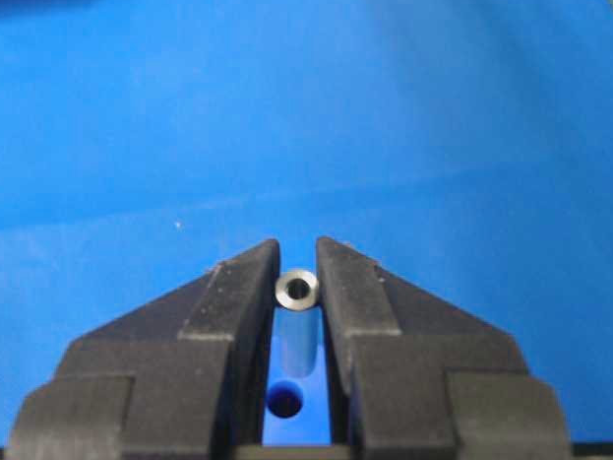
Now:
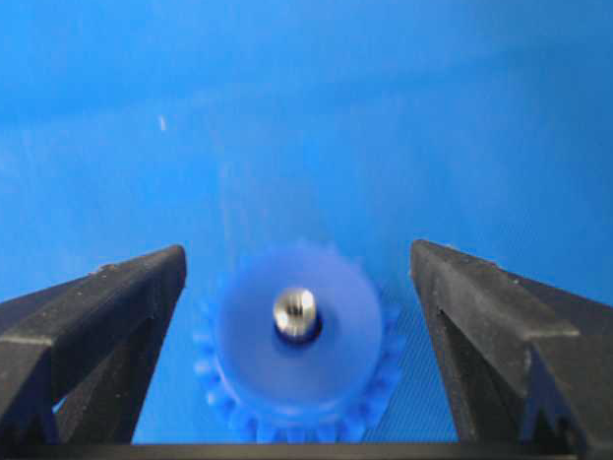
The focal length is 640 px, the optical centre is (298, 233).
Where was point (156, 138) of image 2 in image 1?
[172, 233]
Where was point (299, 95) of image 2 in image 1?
[293, 200]
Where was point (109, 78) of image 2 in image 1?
[134, 180]
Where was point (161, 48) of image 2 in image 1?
[179, 156]
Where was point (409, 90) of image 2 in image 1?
[384, 199]
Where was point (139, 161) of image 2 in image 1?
[157, 253]
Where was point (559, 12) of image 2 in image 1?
[511, 135]
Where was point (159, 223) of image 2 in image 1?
hidden
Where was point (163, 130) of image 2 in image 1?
[178, 227]
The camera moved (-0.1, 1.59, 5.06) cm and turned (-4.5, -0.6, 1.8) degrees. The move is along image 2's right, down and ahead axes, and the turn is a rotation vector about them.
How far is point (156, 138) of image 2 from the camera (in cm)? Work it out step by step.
Same point in image 1: (172, 233)
Lens distortion: small
Corrected for the turn = (172, 233) rotated by (4.5, 0.6, -1.8) degrees = (178, 187)
Parallax in y = 187 - 138 = 49 px
Pixels from centre = 187 - 233 = -46 px
Depth = (focal length × move down - pixels from centre × move ahead) / parallax = (640 × 1.59 - (-46) × 5.06) / 49 = (1017.6 - (-232.76)) / 49 = 1250.36 / 49 = 25.5 cm
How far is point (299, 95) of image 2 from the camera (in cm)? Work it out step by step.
Same point in image 1: (293, 200)
Lens distortion: small
Corrected for the turn = (293, 200) rotated by (4.5, 0.6, -1.8) degrees = (298, 149)
Parallax in y = 149 - 95 = 54 px
Pixels from centre = 149 - 233 = -84 px
Depth = (focal length × move down - pixels from centre × move ahead) / parallax = (640 × 1.59 - (-84) × 5.06) / 54 = (1017.6 - (-425.04)) / 54 = 1442.64 / 54 = 26.7 cm
